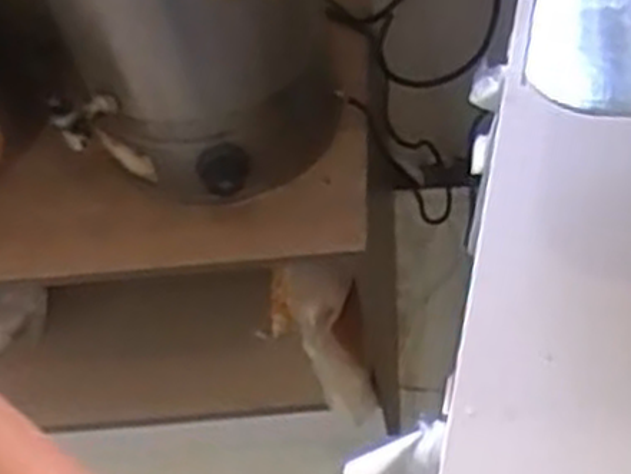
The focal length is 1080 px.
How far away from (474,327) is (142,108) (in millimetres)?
662

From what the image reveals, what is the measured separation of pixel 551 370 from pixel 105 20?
0.709 m

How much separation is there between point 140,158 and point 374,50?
0.392 meters

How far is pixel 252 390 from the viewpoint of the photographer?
1.557 m

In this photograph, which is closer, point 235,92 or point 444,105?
point 235,92

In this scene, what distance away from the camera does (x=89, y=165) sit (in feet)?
4.503

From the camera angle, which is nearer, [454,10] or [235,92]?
[235,92]

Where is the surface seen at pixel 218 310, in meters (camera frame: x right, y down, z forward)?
(-0.136, 0.102, 1.618)

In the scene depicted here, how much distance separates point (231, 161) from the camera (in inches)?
48.62

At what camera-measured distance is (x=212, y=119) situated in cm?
120.2

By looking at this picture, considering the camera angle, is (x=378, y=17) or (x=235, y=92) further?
(x=378, y=17)

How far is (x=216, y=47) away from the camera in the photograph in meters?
1.140

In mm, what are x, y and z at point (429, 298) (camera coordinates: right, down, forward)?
(183, 98, 1739)

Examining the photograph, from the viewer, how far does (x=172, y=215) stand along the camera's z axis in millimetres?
1316

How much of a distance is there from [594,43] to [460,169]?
1.204 metres

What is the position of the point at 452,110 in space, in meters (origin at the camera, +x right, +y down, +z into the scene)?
(0.203, -0.186, 1.594)

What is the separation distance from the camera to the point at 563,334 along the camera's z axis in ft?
2.022

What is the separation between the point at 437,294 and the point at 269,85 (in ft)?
2.026

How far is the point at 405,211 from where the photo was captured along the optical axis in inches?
71.65

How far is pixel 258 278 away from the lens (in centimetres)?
161.2

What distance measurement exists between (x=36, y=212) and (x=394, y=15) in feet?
1.797
